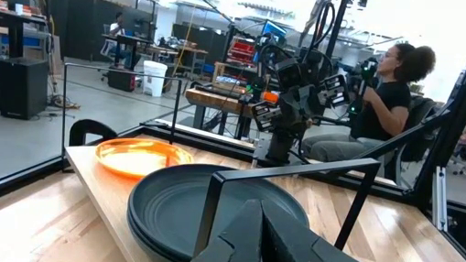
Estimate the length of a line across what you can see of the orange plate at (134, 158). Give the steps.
True size ≈ 15.6 cm
Edges: (98, 158), (192, 158)
Size in pixels = 192 - 98 = 94 px
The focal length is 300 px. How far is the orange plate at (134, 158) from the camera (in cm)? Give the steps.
Distance from the camera = focal length · true size / size in pixels = 300 · 15.6 / 94 = 49.8 cm
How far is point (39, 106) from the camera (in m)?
3.442
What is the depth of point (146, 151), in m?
0.548
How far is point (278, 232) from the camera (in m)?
0.077
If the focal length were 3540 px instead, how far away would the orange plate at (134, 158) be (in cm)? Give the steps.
Distance from the camera = focal length · true size / size in pixels = 3540 · 15.6 / 94 = 587.5 cm
